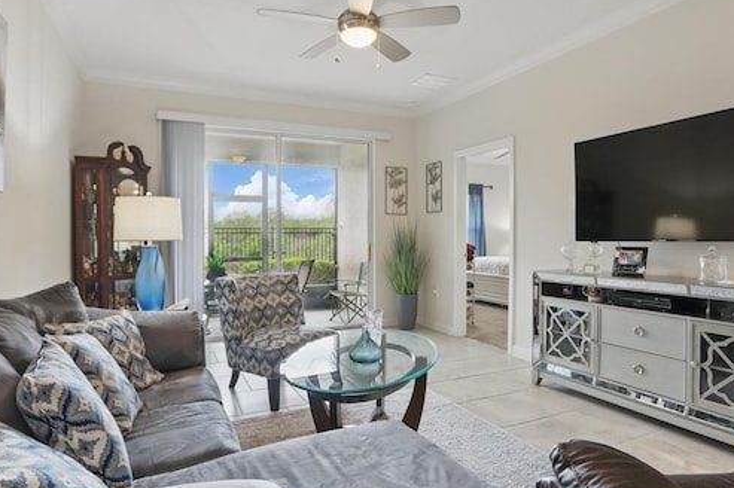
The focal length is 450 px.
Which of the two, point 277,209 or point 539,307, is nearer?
point 539,307

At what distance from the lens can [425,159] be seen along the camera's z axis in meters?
5.76

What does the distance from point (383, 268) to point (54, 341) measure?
14.4 feet

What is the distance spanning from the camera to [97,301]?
12.8ft

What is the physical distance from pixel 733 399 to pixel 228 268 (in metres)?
4.51

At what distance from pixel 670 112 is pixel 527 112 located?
1.31 metres

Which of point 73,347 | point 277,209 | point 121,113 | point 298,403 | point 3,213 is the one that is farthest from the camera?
point 277,209

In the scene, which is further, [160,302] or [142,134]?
[142,134]

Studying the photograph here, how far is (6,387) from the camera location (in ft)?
3.86

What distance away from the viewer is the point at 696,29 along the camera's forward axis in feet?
9.41

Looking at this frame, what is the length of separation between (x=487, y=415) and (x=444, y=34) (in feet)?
9.34

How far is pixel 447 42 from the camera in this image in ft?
12.3

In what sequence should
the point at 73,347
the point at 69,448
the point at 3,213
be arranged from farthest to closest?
the point at 3,213, the point at 73,347, the point at 69,448

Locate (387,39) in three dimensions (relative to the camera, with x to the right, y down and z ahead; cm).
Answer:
(13, -130, 290)

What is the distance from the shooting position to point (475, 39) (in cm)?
368

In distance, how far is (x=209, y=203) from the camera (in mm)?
5046

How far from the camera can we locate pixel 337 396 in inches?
80.0

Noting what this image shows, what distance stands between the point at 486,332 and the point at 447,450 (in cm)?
316

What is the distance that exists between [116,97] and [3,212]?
275 centimetres

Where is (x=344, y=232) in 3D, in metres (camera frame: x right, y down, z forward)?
(-0.28, -0.14, 5.74)

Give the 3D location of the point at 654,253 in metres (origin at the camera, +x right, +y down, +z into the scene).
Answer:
(1.99, 0.07, 3.12)

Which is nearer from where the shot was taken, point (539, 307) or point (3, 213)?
point (3, 213)

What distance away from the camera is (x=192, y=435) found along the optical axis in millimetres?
1594
